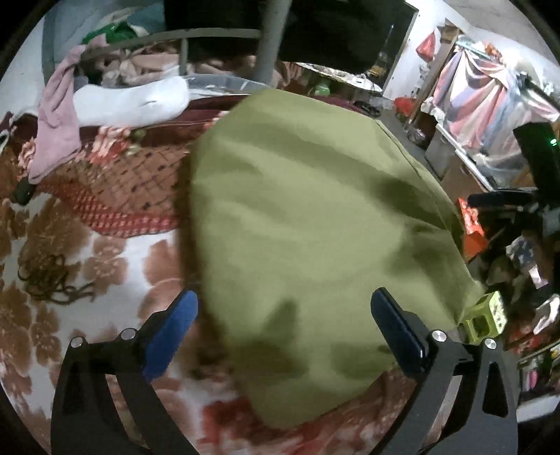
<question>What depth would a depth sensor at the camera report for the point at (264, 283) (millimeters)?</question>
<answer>154 millimetres</answer>
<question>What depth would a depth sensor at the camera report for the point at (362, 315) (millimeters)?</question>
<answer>154 millimetres</answer>
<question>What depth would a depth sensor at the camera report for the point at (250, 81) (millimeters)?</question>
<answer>407 millimetres</answer>
